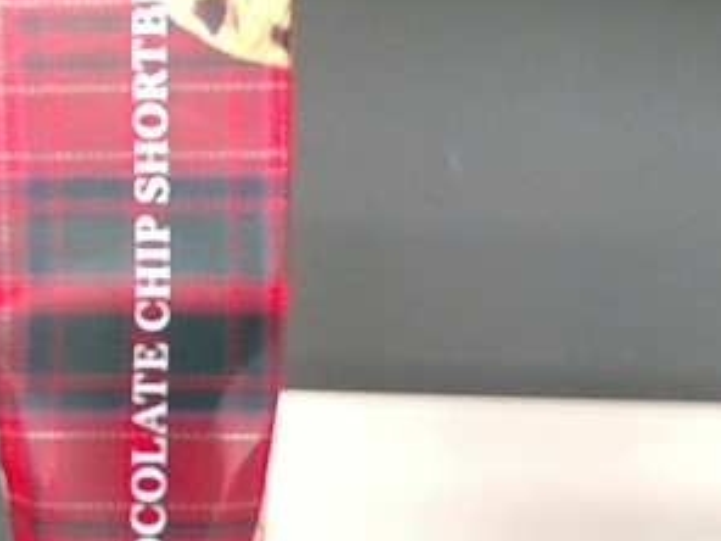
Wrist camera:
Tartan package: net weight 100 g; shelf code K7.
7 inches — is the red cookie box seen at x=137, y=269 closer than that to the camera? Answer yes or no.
yes
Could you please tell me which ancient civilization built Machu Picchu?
The Inca civilization
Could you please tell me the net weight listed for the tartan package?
100 g
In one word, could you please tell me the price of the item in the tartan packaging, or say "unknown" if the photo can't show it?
Unknown
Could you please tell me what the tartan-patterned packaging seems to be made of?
It seems to be made of a shiny, flexible plastic-like wrapper.
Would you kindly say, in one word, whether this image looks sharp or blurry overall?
Blurry
